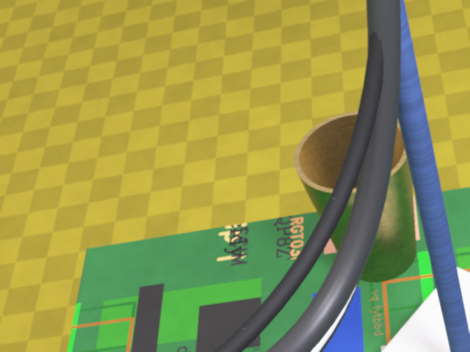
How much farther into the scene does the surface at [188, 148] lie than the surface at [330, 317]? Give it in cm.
about 141.7 cm
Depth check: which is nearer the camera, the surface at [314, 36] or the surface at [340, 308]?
the surface at [340, 308]
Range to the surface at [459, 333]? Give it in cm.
about 52.5 cm
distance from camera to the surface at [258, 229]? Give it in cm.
about 70.1 cm
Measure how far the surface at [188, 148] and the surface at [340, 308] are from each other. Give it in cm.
about 142.5 cm
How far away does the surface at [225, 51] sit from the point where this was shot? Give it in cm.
about 202.2 cm
